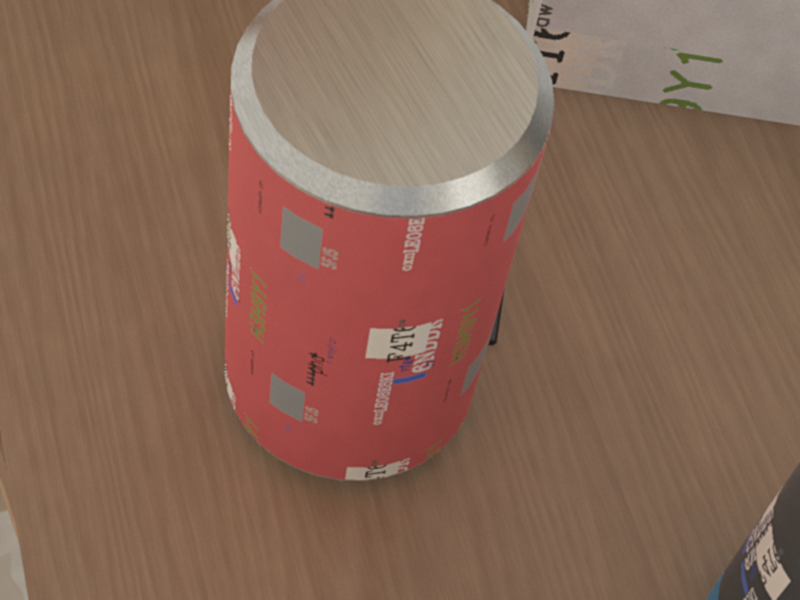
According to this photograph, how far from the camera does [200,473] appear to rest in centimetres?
39.4

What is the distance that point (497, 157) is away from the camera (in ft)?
0.994

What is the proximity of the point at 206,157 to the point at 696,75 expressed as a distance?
0.148 metres

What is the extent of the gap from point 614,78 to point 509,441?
127 millimetres

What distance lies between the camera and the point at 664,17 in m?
0.447

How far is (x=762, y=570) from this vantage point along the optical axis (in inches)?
13.48

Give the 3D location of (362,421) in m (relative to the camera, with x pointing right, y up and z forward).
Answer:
(-0.009, -0.029, 0.366)

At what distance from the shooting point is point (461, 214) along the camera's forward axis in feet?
0.992

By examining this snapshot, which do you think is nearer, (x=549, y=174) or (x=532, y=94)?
(x=532, y=94)

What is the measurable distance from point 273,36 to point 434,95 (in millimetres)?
35

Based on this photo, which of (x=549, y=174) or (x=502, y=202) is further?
(x=549, y=174)

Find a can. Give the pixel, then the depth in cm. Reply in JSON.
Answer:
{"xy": [373, 221], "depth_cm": 30.0}

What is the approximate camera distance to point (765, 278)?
0.446 m

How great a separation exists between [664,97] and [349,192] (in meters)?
0.204

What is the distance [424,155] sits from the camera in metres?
0.301

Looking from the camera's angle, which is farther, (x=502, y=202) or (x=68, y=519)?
(x=68, y=519)

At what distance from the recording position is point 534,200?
453mm

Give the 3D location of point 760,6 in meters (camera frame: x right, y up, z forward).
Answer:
(0.102, 0.083, 0.439)
